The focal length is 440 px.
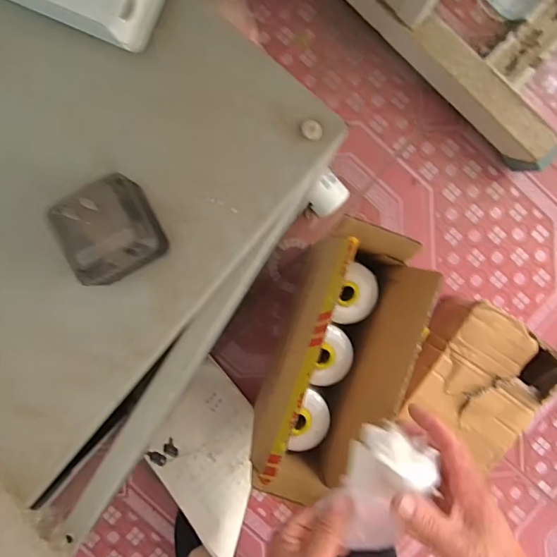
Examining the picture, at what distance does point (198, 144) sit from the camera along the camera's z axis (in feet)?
1.074

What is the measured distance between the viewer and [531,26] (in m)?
0.684

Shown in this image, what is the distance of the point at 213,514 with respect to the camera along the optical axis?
0.650 metres

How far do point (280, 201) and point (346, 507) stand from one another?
0.796 ft

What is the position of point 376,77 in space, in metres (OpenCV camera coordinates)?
(0.154, -0.315, 0.694)

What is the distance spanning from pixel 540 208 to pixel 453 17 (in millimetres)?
337

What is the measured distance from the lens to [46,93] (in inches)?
12.78

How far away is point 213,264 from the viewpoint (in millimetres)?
317

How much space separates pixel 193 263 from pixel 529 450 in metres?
0.683

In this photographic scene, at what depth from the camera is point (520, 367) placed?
0.586 m

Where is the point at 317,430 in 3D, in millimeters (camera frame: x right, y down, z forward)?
(48, 185, 536)

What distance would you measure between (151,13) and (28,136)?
126 mm

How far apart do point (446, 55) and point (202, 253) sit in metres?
0.528

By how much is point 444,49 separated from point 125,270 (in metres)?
0.578

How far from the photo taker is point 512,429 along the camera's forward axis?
1.934ft

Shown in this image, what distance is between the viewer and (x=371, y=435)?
1.092ft

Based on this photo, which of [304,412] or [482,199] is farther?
[482,199]

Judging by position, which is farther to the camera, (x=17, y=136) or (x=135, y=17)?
(x=17, y=136)

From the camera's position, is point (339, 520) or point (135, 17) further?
point (339, 520)

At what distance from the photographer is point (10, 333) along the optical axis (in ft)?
1.068

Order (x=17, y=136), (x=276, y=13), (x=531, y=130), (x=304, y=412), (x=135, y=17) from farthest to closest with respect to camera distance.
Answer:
(x=276, y=13) → (x=531, y=130) → (x=304, y=412) → (x=17, y=136) → (x=135, y=17)

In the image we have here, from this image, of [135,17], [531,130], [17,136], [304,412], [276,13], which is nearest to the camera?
[135,17]

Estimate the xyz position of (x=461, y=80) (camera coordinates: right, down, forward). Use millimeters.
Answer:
(264, -286, 638)
